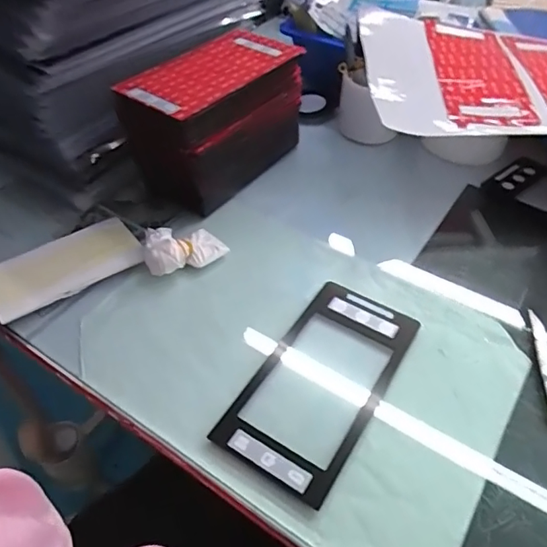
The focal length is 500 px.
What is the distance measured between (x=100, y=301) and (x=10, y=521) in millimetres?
241

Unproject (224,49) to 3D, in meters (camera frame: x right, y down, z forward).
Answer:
(-0.057, -0.263, 0.583)

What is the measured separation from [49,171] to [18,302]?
188mm

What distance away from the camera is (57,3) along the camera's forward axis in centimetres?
45.8

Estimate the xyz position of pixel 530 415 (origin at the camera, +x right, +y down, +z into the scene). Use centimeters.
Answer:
(21.1, 11.6, 41.1)

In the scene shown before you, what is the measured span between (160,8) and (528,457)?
23.31 inches

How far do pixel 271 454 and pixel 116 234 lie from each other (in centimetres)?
28.8

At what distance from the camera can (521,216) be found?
63.6 centimetres

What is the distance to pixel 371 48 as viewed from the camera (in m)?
0.636

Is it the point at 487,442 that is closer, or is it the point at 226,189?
the point at 487,442

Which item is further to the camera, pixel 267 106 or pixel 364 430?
pixel 267 106

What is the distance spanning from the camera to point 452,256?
27.41 inches

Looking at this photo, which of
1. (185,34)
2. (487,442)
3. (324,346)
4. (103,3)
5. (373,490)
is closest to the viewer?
(373,490)

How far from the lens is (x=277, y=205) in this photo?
2.208 feet

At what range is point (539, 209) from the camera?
0.607m

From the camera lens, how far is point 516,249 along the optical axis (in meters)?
0.673

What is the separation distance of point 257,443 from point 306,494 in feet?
0.169

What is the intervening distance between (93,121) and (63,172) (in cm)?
7.1

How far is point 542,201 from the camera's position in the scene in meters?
0.610

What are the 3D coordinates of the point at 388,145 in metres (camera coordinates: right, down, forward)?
(0.160, -0.177, 0.690)

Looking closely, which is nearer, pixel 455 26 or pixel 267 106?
pixel 267 106

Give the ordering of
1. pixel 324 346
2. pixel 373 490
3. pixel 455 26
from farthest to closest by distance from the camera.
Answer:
pixel 455 26 > pixel 324 346 > pixel 373 490

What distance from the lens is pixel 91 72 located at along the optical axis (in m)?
0.527
